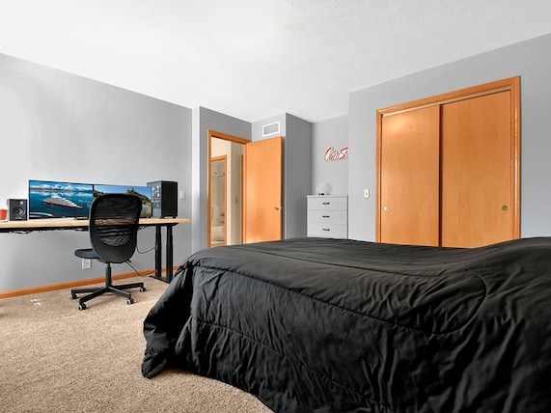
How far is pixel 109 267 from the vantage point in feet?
8.94

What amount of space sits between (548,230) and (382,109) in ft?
6.44

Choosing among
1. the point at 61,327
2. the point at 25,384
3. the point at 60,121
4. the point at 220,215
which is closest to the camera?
the point at 25,384

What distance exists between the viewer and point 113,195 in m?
2.56

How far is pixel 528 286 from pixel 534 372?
188 millimetres

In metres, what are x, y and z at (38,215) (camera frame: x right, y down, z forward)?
(-2.28, 0.09, 2.71)

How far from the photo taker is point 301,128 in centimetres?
491

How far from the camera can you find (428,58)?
115 inches

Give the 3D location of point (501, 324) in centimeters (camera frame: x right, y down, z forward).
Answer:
(51, 27, 66)

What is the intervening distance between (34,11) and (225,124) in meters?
2.66

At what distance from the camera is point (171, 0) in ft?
6.76

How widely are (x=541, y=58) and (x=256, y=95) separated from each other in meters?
2.90

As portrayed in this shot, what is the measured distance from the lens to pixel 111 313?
233 centimetres

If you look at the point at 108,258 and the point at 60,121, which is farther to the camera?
the point at 60,121

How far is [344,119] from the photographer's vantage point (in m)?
4.68

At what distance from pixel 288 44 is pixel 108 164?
2464 millimetres

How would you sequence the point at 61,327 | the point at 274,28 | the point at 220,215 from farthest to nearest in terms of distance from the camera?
the point at 220,215
the point at 274,28
the point at 61,327

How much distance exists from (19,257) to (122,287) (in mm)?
1045

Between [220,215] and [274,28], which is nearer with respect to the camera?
[274,28]

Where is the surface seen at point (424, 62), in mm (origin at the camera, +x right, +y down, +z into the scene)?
(1527, -1486, 2986)

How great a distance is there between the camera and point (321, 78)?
3372 mm

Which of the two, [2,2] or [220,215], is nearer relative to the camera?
[2,2]

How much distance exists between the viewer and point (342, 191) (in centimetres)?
474
